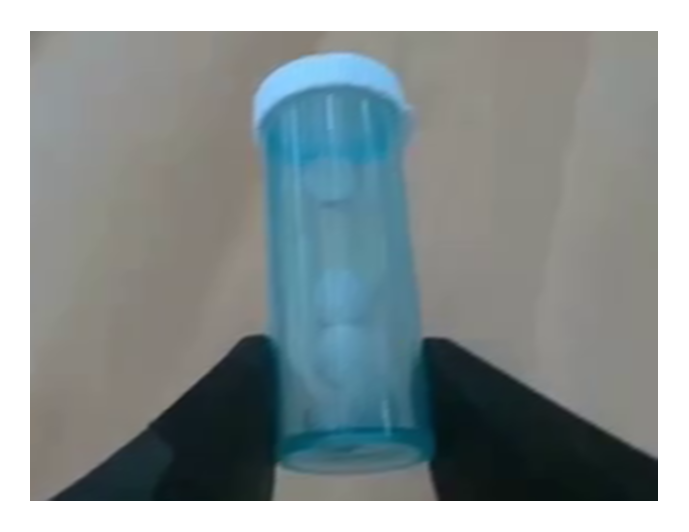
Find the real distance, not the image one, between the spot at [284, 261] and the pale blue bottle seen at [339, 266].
About 0.009m.

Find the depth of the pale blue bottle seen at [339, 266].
About 0.099m.

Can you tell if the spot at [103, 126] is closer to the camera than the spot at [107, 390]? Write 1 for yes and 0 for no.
0

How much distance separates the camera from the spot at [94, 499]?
About 0.060m.

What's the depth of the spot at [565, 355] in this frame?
About 0.189m.

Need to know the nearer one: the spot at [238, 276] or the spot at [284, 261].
The spot at [284, 261].

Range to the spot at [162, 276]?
About 0.227m.

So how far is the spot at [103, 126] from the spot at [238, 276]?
About 0.100m.

